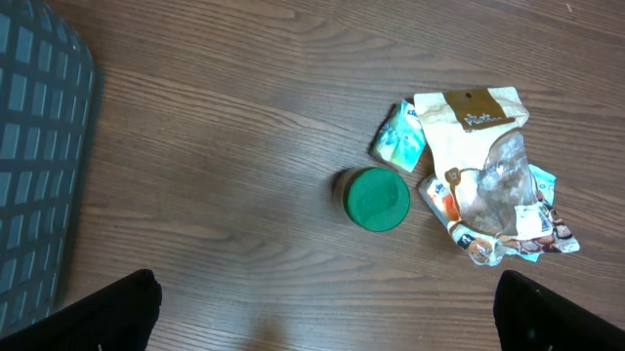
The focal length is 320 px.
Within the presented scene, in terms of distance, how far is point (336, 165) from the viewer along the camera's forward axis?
396mm

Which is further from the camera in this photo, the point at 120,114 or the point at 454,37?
the point at 454,37

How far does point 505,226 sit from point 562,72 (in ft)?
0.792

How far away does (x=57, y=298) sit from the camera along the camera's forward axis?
0.353 metres

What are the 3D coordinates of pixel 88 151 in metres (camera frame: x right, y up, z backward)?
(-0.261, 0.029, -0.365)

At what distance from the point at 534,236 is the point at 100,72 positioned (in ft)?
1.758

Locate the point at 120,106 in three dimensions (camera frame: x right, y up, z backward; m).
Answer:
(-0.225, 0.081, -0.368)

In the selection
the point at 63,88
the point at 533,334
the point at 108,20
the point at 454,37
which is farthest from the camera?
the point at 454,37

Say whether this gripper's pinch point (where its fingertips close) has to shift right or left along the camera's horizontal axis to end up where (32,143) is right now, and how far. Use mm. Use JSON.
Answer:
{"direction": "left", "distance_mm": 223}

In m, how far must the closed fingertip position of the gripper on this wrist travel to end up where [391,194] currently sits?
0.236

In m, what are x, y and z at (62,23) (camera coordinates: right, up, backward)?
(-0.221, 0.134, -0.276)

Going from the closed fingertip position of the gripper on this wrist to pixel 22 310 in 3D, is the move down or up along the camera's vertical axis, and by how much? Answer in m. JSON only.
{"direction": "down", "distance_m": 0.085}

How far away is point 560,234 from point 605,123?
192 mm

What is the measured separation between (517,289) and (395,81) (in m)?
0.360

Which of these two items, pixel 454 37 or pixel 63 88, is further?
pixel 454 37

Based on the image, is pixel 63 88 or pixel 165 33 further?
pixel 165 33

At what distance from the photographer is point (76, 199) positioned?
1.184ft

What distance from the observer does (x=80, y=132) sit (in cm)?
31.9

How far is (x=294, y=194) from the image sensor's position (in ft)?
1.283

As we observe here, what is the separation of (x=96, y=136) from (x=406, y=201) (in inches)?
14.04

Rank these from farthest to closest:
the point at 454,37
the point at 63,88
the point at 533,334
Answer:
1. the point at 454,37
2. the point at 63,88
3. the point at 533,334

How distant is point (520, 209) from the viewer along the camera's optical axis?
1.182ft

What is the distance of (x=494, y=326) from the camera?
0.268 feet

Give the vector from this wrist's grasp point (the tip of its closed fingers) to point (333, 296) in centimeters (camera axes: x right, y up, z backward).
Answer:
(2.6, -11.8, -30.4)

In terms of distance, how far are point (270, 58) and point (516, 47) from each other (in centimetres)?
32.4

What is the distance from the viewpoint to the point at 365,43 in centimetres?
39.6

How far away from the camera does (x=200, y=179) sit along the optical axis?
0.379m
